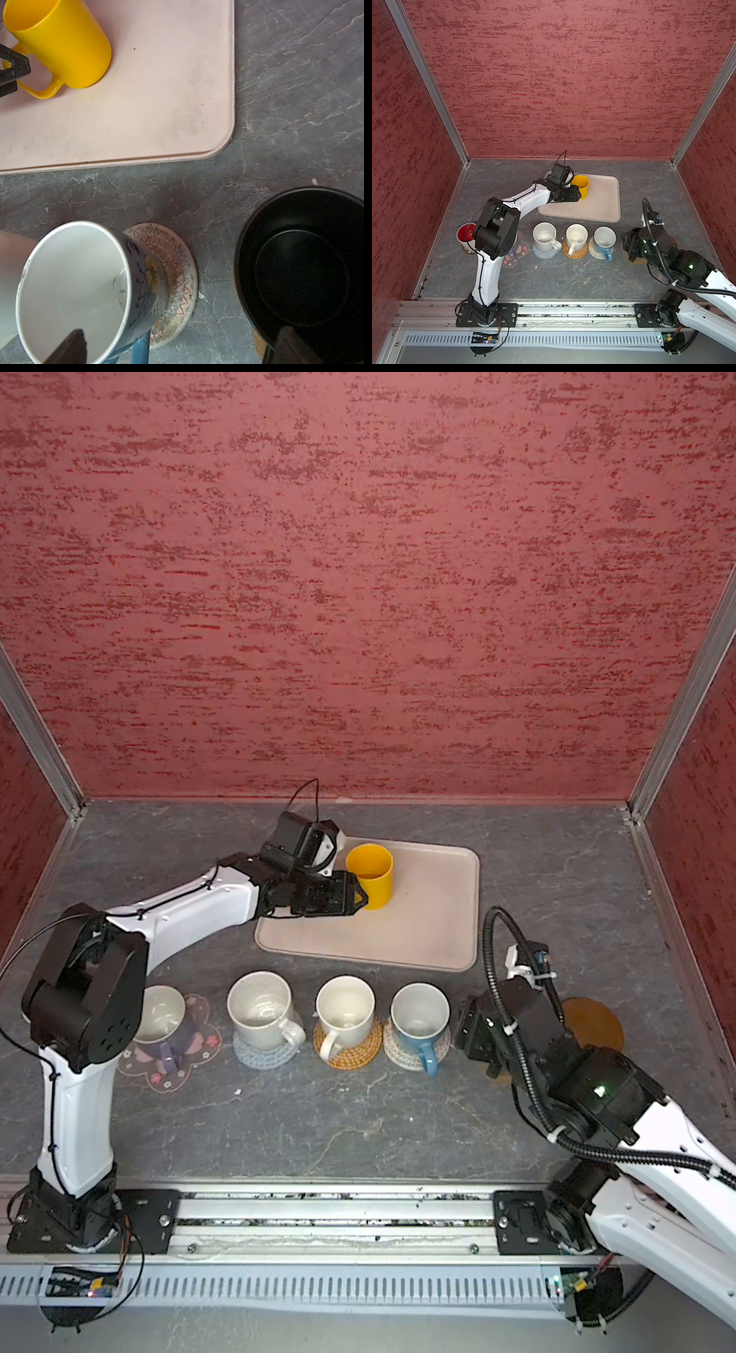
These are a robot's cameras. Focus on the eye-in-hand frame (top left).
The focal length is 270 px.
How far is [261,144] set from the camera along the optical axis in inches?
10.64

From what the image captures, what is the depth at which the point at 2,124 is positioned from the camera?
15.45 inches

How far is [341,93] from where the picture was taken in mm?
263

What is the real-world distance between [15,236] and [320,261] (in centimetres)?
24.8

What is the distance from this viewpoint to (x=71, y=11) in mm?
284

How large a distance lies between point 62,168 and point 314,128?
27.5 centimetres

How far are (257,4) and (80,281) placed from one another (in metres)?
0.333

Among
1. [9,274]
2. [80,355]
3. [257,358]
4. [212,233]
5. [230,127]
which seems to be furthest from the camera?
[230,127]

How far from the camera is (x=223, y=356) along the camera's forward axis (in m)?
0.223

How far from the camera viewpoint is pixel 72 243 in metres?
0.186

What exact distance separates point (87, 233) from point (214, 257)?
0.121 m

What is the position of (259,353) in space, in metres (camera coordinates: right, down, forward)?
(0.061, 0.128, 0.214)

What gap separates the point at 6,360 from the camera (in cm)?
27.9

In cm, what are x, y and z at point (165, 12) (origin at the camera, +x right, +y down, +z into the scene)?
(-2.1, -20.5, 35.9)

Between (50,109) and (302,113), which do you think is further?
(50,109)

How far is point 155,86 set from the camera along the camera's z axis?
328 millimetres

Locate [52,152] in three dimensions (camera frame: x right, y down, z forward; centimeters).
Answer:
(-16.6, -3.5, 34.7)

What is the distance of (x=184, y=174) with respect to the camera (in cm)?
28.5

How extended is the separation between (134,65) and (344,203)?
0.290 meters

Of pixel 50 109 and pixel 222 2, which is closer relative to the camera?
pixel 222 2

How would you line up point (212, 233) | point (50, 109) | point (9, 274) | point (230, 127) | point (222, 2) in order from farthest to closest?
point (50, 109)
point (222, 2)
point (230, 127)
point (212, 233)
point (9, 274)

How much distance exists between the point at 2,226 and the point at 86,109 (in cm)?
17.3

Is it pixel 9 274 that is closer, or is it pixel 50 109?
pixel 9 274
